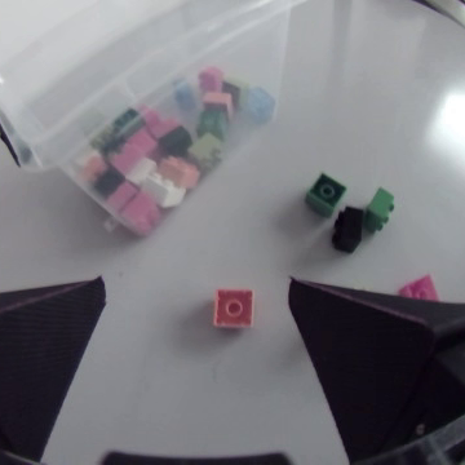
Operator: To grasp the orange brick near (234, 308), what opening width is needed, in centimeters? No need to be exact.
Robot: ~3 cm
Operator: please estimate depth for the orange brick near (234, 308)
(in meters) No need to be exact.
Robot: ~0.23 m
